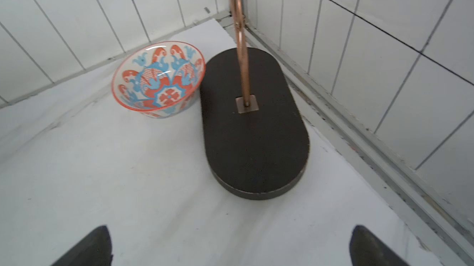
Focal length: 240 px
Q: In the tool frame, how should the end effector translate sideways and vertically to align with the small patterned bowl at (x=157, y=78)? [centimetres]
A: Left: 12 centimetres and down: 5 centimetres
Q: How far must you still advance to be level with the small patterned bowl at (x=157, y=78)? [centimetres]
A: 28 centimetres
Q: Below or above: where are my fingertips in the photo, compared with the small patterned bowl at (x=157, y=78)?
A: Below
